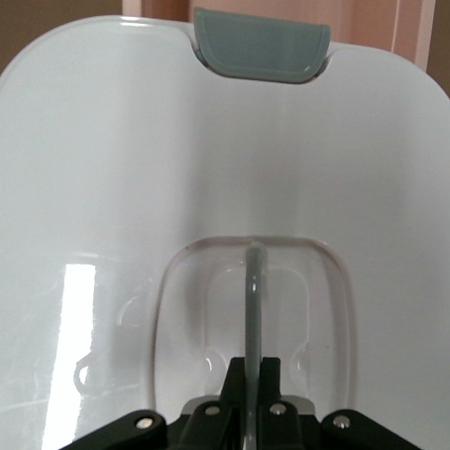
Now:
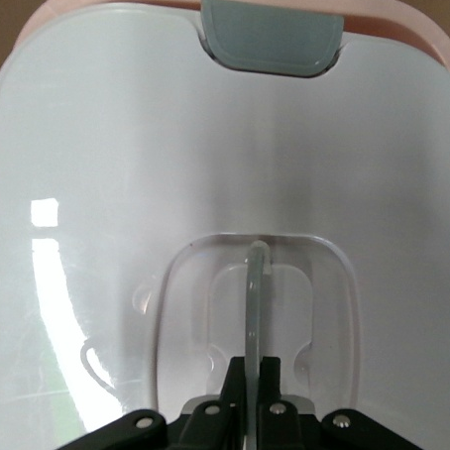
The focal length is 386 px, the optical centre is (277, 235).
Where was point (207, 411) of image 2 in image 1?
on the gripper
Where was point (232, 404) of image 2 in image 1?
on the gripper
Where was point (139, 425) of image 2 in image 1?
on the gripper
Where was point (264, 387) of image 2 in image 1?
on the gripper
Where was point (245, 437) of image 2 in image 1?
on the gripper
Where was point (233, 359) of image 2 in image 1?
on the gripper
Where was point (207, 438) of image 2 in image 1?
on the gripper
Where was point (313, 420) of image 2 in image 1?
on the gripper
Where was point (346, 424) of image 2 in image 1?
on the gripper
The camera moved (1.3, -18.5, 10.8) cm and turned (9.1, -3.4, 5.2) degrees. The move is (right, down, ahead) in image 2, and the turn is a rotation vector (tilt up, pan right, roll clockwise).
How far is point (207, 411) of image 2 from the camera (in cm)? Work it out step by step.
In image 1: it moves with the camera, so can't triangulate
Depth ~ 11.6 cm
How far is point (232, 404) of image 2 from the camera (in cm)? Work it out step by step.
In image 1: it moves with the camera, so can't triangulate
Depth ~ 12.3 cm
